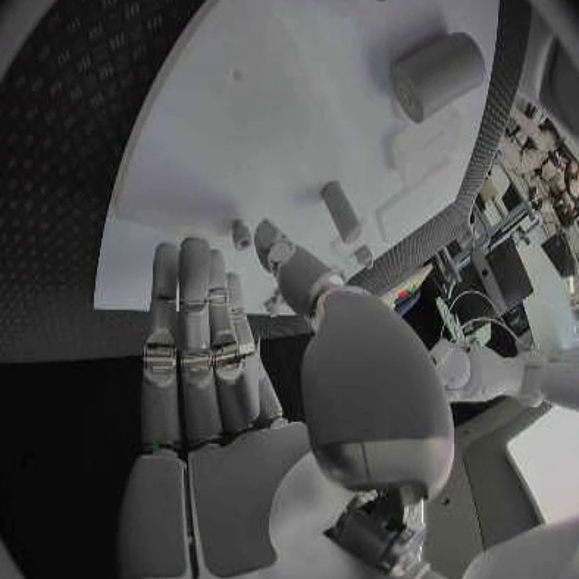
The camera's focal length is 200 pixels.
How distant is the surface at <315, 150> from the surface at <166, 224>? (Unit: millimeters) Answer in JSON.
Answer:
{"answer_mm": 102}
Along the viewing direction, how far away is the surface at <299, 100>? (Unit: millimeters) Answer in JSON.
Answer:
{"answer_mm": 88}
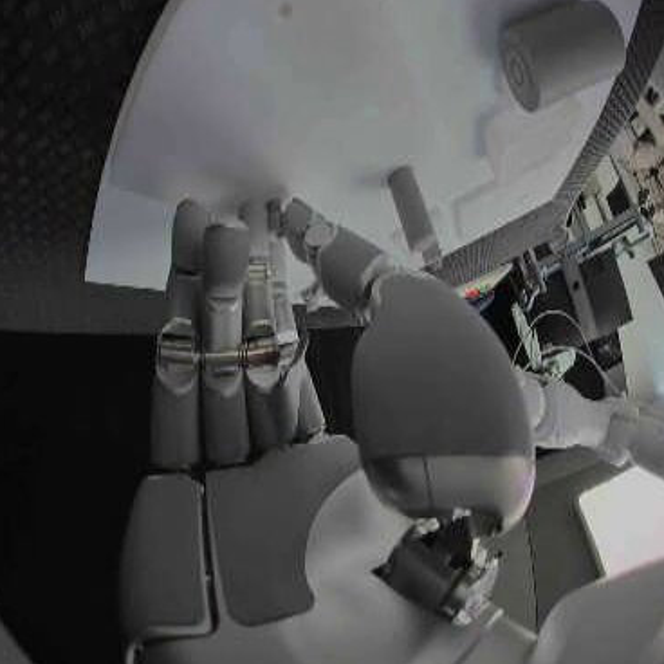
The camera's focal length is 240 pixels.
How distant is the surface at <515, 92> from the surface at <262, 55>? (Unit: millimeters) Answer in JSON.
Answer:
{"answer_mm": 110}
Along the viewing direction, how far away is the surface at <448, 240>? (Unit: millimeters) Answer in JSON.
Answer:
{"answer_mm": 279}
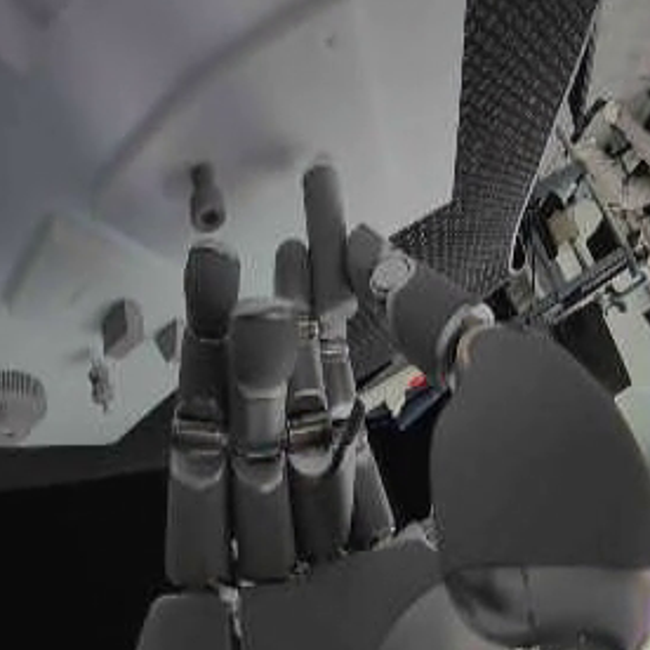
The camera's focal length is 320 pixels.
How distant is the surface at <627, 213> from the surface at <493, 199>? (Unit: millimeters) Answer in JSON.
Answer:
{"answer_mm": 2695}
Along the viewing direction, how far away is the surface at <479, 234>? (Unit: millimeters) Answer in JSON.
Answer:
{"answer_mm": 302}
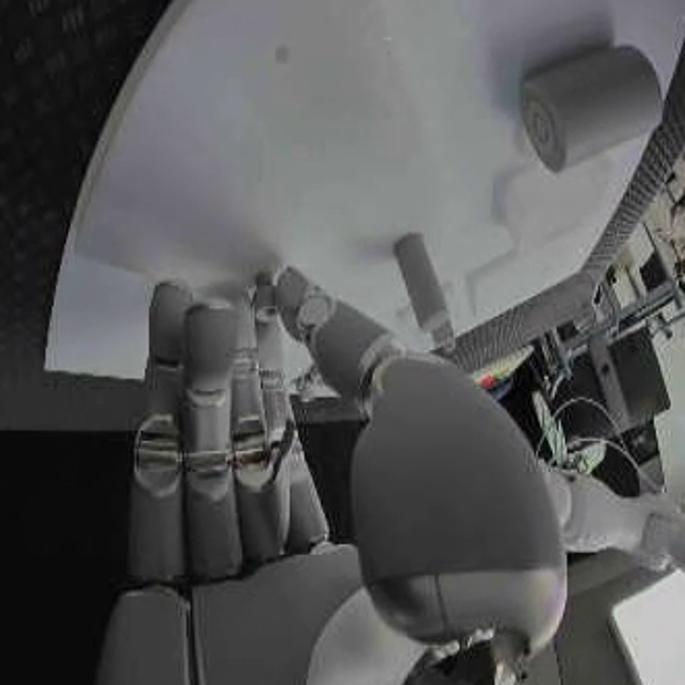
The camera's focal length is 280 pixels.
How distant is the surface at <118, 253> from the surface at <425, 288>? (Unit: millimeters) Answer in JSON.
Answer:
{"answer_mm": 127}
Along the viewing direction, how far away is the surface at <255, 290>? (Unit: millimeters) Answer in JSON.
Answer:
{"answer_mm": 121}
